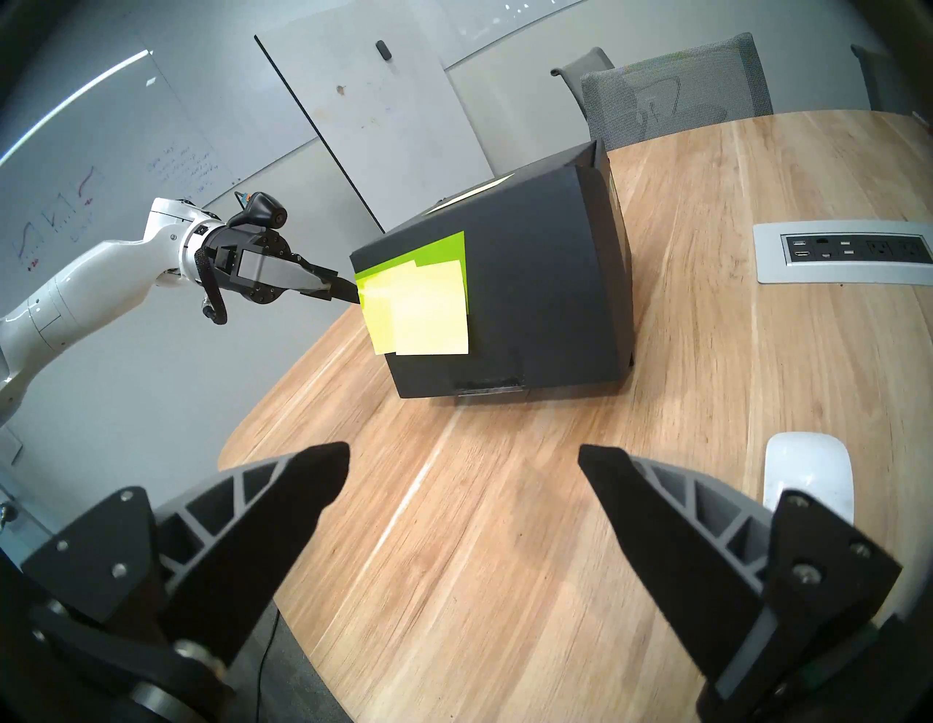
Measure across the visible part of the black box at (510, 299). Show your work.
Physical size ≈ 16.0 cm
Endpoints: (474, 195), (542, 387)
Size in pixels = √((542 − 474)² + (387 − 195)²) = 204 px
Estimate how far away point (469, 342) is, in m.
0.306
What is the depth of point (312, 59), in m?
1.616
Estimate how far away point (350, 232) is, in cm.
213.7
